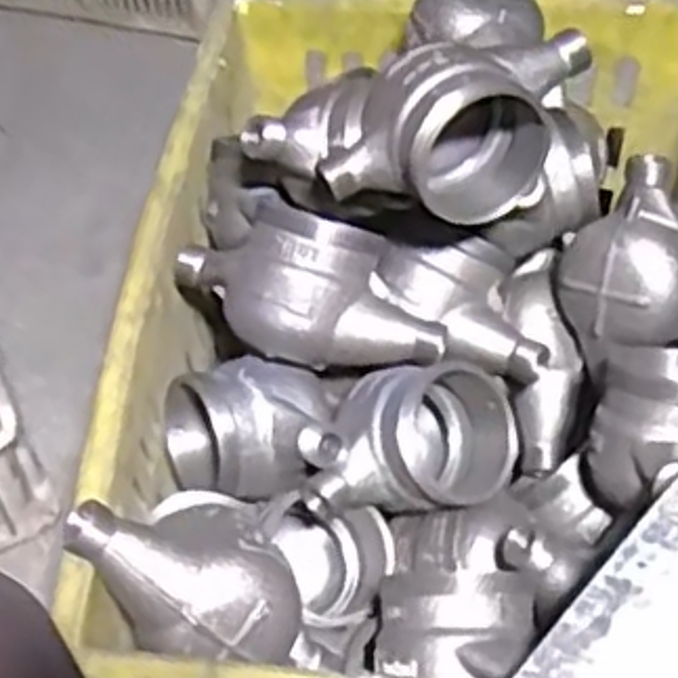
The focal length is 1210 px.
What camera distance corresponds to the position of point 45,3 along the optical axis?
130.0 centimetres

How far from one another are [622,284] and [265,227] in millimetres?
206

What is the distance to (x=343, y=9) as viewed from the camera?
2.727 ft

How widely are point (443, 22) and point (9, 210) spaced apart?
1.918 ft

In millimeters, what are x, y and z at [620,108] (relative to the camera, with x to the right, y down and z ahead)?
(200, -165, 883)

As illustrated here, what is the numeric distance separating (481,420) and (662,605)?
0.173 meters

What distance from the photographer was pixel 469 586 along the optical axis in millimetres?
607

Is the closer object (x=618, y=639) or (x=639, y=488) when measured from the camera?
(x=618, y=639)

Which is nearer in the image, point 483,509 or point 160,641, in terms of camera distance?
point 160,641

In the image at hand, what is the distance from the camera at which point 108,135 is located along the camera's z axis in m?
1.127

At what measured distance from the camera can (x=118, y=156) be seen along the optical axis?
43.84 inches

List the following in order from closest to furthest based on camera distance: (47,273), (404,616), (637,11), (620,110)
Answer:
(404,616)
(637,11)
(620,110)
(47,273)

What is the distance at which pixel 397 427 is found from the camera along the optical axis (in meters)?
0.661

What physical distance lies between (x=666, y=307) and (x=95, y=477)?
336 millimetres

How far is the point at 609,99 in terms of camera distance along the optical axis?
881mm

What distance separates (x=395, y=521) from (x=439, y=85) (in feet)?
0.840

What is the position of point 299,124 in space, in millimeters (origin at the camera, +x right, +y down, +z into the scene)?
(-23, -123, 698)

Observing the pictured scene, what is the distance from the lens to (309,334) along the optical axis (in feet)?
2.202

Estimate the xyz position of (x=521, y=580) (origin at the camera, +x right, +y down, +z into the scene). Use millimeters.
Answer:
(91, 121, 616)

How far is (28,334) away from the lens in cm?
106.0

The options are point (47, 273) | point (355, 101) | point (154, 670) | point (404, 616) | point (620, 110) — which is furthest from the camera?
point (47, 273)

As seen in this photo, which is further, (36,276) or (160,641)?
(36,276)

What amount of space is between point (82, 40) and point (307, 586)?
0.658 m
